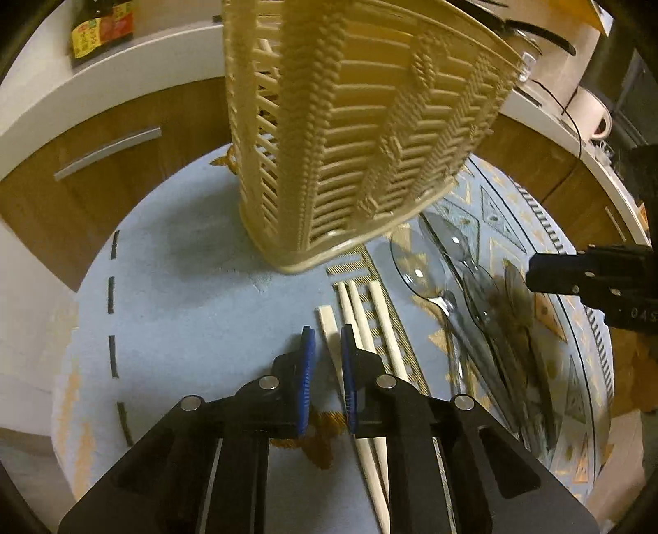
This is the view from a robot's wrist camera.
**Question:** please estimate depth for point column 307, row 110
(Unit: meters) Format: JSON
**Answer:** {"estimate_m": 0.063}

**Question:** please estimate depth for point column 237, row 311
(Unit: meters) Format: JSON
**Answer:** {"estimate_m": 0.134}

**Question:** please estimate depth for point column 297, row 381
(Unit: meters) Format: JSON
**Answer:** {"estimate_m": 0.083}

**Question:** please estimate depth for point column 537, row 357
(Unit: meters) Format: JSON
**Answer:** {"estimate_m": 0.148}

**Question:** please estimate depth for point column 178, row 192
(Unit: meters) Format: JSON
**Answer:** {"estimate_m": 0.167}

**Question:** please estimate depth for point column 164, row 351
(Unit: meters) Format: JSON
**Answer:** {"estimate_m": 0.116}

